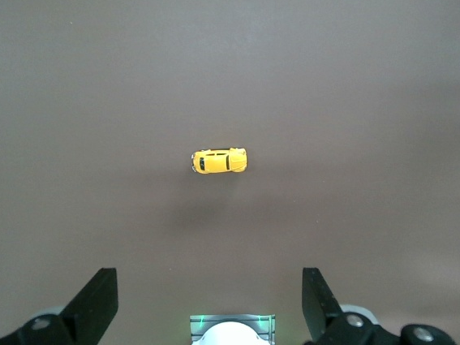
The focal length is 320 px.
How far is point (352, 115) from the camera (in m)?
0.620
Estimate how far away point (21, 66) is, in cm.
59.9
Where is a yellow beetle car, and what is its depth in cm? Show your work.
Pixel: (212, 160)
Edge pixels: (191, 162), (245, 159)
Size in the image = √((245 - 191)² + (162 - 159)²) = 54 px
Real size ≈ 10.7 cm
Depth = focal length · real size / size in the image = 320 · 10.7 / 54 = 63.4 cm
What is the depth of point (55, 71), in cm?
60.1
